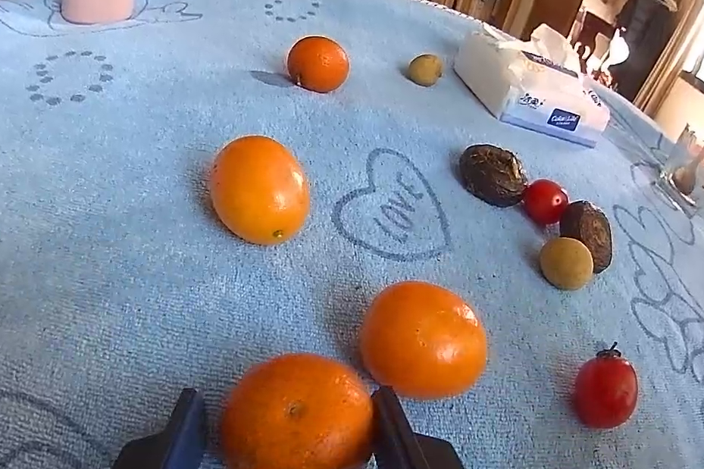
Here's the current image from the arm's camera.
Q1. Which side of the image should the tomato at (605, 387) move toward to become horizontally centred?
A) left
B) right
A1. A

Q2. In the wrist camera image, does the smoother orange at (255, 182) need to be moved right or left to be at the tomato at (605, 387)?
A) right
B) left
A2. A

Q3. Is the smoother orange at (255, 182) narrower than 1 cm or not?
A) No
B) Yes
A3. A

